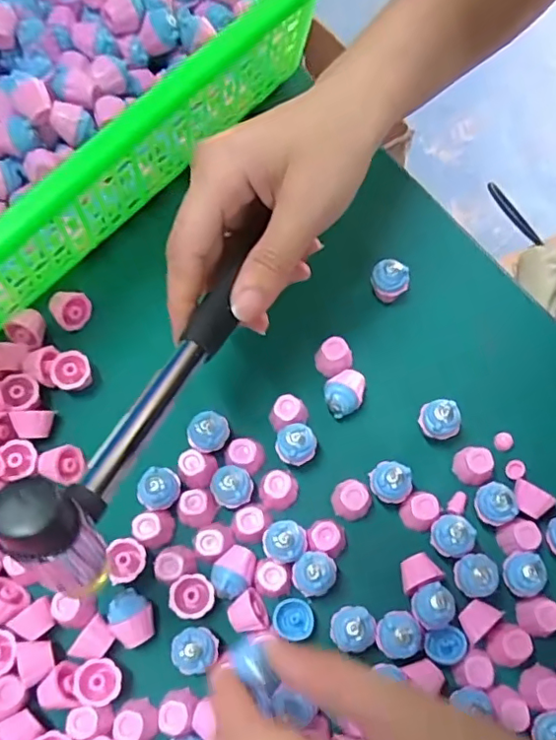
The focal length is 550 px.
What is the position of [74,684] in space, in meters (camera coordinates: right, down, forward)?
(-0.092, 0.143, 0.239)

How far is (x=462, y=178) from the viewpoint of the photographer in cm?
130.1

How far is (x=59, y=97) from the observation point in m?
0.338

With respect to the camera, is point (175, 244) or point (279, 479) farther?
point (279, 479)

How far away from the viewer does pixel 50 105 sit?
1.073 feet

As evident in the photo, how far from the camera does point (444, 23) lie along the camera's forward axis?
11.96 inches

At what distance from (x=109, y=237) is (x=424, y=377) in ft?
0.646

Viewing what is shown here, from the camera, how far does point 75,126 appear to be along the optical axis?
33.3 centimetres

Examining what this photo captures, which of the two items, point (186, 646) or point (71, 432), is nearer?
point (186, 646)

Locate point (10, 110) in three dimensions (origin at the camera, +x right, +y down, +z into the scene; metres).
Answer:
(-0.143, -0.136, 0.331)

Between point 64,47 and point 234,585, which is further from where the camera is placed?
point 64,47

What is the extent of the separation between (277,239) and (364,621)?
172mm

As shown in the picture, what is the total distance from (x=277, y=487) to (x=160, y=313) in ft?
0.447

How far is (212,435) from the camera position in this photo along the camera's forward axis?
0.276 meters

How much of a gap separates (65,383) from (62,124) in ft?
0.471

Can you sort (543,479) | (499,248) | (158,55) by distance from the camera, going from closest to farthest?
(543,479) → (158,55) → (499,248)

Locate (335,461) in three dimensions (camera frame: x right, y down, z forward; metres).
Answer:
(0.031, 0.050, 0.289)

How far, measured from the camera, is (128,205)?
1.089 feet

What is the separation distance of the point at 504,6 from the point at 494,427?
235 millimetres

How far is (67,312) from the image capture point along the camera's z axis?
314 mm

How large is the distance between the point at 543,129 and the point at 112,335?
1.297m

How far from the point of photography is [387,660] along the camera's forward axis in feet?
0.780

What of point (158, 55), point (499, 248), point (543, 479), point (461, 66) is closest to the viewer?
point (543, 479)
